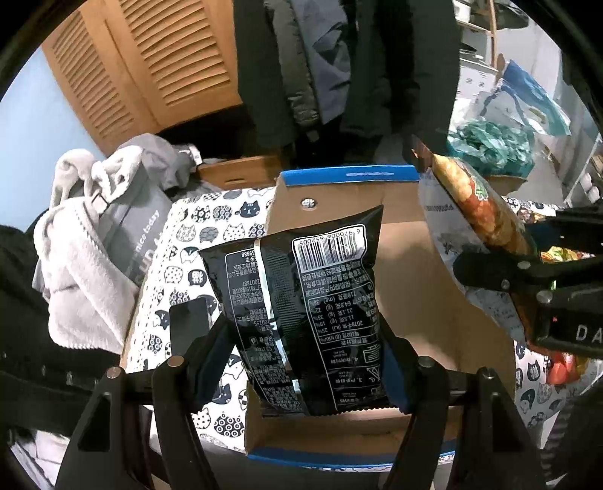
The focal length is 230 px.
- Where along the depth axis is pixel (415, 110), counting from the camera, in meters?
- Pixel (415, 110) sits about 0.365m away.
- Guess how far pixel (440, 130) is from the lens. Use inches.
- Approximately 14.5in.
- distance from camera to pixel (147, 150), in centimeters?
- Maybe 53.0cm.
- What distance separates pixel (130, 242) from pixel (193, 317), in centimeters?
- They're about 20.2cm apart.
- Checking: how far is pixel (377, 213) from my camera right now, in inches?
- Maybe 3.6in.
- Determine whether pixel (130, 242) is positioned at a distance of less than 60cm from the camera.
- Yes
